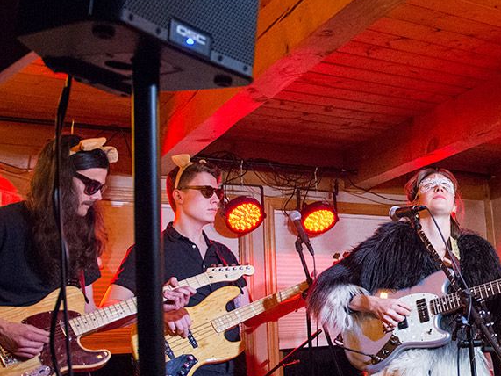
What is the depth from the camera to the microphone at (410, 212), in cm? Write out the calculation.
Edge pixels: (388, 213), (427, 211)
Physical span across the view: about 16.2 cm
Span in the image = sqrt((427 - 388)^2 + (213 - 211)^2) = 39 px
Focal length: about 690 px
Distance = focal length * physical span / span in the image = 690 * 16.2 / 39 = 286.6 cm
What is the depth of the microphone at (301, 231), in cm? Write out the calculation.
Edge pixels: (296, 210), (314, 258)
Physical span across the view: about 24.8 cm
Span in the image = sqrt((314 - 296)^2 + (258 - 210)^2) = 51 px
Distance = focal length * physical span / span in the image = 690 * 24.8 / 51 = 335.5 cm
